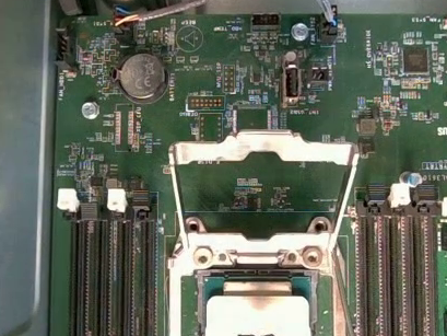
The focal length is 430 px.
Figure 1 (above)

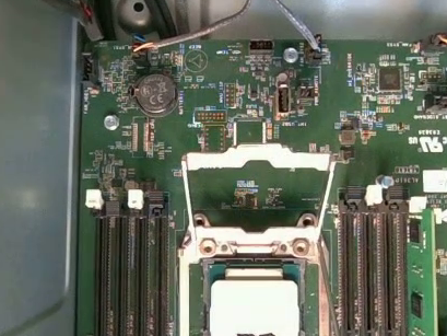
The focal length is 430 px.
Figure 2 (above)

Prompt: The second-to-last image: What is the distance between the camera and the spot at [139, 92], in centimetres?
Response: 19.1 centimeters

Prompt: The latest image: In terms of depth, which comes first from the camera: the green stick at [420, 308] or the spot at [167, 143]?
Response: the green stick at [420, 308]

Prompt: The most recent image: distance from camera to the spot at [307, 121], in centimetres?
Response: 22.6 centimeters

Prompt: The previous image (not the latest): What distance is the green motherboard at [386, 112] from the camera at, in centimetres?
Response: 19.2 centimeters

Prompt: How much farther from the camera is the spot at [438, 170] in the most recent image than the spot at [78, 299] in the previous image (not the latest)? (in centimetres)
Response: 3.4 centimeters

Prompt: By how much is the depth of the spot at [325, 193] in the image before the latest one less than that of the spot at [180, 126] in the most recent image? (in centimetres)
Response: 3.8 centimeters

